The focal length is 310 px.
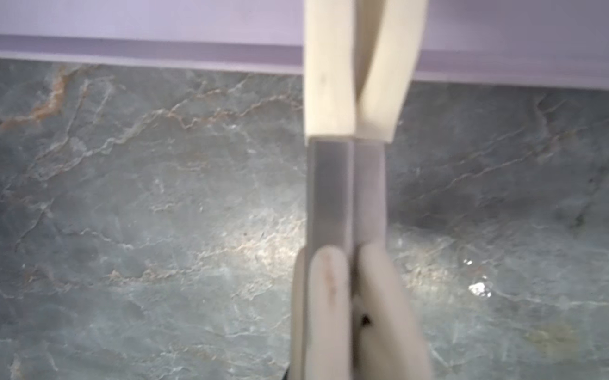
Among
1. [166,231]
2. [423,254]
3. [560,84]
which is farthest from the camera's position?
[166,231]

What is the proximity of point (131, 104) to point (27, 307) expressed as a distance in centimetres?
16.1

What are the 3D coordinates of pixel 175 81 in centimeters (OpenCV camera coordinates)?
(-5.8, -4.7, 15.0)

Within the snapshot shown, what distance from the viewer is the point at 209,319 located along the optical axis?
0.592ft

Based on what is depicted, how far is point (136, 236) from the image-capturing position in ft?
0.597

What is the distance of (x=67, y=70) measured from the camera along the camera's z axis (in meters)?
0.168

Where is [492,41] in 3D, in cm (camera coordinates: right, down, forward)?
(6.7, -4.9, 10.3)

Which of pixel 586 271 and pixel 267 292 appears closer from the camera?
pixel 586 271

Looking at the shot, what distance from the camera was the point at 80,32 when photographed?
0.515 ft

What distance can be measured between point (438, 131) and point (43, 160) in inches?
8.18

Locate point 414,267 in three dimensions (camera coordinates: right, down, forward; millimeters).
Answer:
(50, 33, 136)

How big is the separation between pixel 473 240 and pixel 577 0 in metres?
0.087

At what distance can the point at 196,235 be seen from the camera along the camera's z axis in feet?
0.554

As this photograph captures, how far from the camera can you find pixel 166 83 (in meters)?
0.152

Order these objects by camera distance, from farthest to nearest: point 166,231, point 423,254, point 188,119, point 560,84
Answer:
point 166,231 → point 188,119 → point 423,254 → point 560,84

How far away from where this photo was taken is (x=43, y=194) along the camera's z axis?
195 mm

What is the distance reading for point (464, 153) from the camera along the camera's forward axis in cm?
11.8

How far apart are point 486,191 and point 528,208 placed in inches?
0.69

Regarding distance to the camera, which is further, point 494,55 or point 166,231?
point 166,231

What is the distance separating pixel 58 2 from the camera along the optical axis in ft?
0.515

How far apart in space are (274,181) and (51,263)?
15.9 centimetres

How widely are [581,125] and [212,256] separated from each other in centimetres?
17.1

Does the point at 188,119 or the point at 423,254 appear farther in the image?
the point at 188,119
